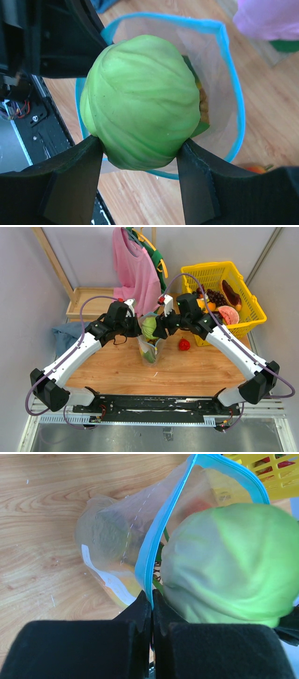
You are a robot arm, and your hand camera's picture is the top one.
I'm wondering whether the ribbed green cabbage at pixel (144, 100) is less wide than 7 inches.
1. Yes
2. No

1

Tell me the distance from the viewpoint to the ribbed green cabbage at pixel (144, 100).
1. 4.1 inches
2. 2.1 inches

1

